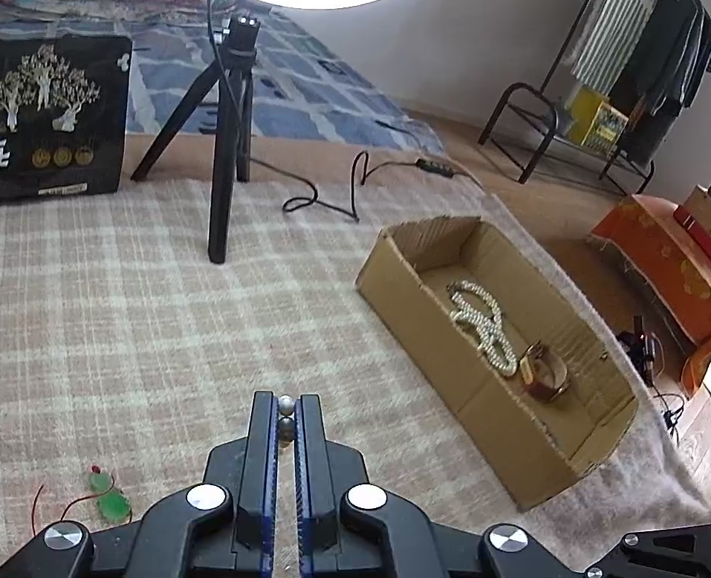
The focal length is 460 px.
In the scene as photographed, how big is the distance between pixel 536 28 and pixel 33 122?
7.661 feet

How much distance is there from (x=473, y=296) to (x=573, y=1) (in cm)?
229.2

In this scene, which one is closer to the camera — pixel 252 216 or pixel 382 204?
pixel 252 216

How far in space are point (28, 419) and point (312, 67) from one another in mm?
952

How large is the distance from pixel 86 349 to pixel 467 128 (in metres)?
2.204

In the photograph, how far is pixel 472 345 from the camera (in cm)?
32.0

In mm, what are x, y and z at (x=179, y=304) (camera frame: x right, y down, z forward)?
(-130, 12, 322)

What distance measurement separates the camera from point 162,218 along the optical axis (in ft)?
1.248

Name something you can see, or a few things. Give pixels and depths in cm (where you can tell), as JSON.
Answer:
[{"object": "orange box", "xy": [675, 261], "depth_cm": 142.8}, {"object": "cable", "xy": [319, 193]}, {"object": "cardboard box", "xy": [430, 298], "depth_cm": 34.0}, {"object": "black tripod", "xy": [226, 149], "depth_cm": 34.9}, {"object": "white pearl strand", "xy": [482, 324]}, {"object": "clothes rack", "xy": [645, 60]}]

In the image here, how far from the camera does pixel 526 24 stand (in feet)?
6.137

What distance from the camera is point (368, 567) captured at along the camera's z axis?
0.221 feet

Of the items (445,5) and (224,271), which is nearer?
(224,271)

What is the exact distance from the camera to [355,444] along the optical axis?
0.299 metres

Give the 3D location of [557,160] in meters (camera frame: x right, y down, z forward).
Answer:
(1.223, -0.750, 2.469)

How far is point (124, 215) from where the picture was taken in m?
0.362

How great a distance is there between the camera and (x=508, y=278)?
0.473 metres

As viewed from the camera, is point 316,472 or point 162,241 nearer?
point 316,472

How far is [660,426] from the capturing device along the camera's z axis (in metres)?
0.462
